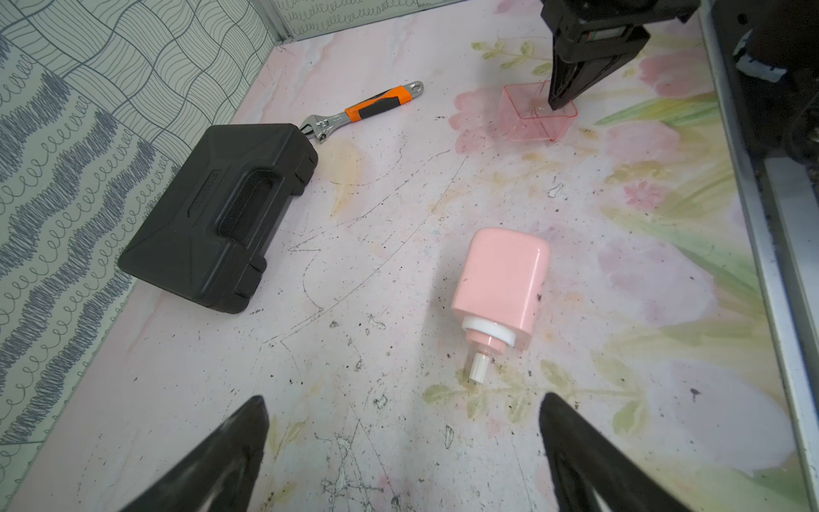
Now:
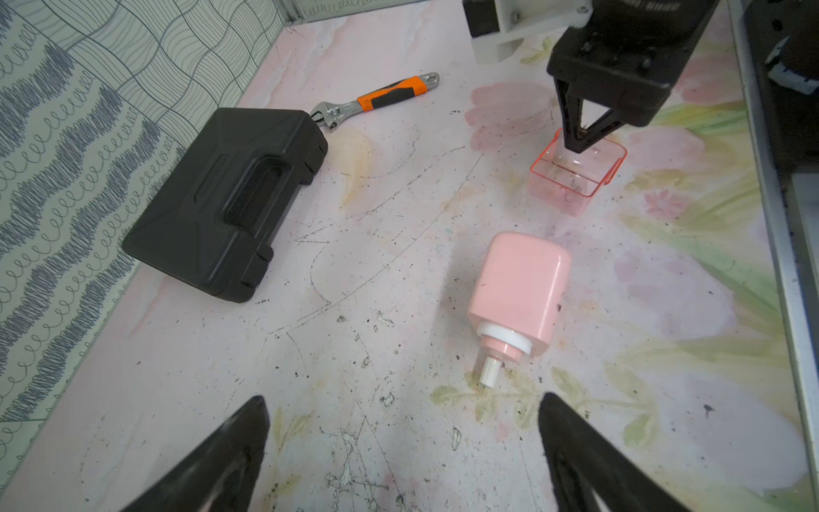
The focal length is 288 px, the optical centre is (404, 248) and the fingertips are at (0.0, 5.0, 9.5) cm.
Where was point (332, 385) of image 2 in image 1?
[326, 391]
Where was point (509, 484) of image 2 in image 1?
[502, 479]
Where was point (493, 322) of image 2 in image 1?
[476, 316]
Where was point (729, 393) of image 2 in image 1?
[714, 375]
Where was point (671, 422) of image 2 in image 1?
[659, 408]
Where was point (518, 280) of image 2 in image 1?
[499, 273]
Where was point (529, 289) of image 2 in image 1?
[510, 281]
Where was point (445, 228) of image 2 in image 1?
[433, 229]
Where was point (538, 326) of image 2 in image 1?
[519, 316]
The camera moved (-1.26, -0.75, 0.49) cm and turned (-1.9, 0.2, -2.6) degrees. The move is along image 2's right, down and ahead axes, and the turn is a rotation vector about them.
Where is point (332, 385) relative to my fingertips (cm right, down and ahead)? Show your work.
Match in image 1: (326, 391)
Lens distortion: small
Corrected for the turn = (326, 391) rotated by (1.9, -0.2, 2.6) degrees = (320, 376)
Disparity in x = 320 - 332 = -12 px
Pixels from centre = 320 - 404 = -84 px
Depth = (focal length * move right - pixels from centre * move ahead) / disparity = (288 * (-1.26) - (-84) * 0.49) / (-12) = (-362.88 - (-41.16)) / (-12) = -321.72 / (-12) = 26.8 cm
Right of the camera ≈ -6.7 cm
Down from the camera ≈ 12.0 cm
Offset = (right, down, depth) - fingertips = (-6.7, 12.0, 26.8) - (0.0, 5.0, 9.5) = (-6.7, 7.0, 17.3) cm
Between the fingers? no
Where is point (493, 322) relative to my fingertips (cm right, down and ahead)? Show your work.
Match in image 1: (476, 316)
Lens distortion: small
Corrected for the turn = (476, 316) rotated by (1.9, -0.2, 2.6) degrees = (471, 309)
Disparity in x = 471 - 493 = -22 px
Pixels from centre = 471 - 404 = 67 px
Depth = (focal length * move right - pixels from centre * move ahead) / disparity = (288 * (-1.26) - 67 * 0.49) / (-22) = (-362.88 - 32.83) / (-22) = -395.71 / (-22) = 18.0 cm
Right of the camera ≈ 5.6 cm
Down from the camera ≈ 4.4 cm
Offset = (right, down, depth) - fingertips = (5.6, 4.4, 18.0) - (0.0, 5.0, 9.5) = (5.6, -0.6, 8.5) cm
Between the fingers? no
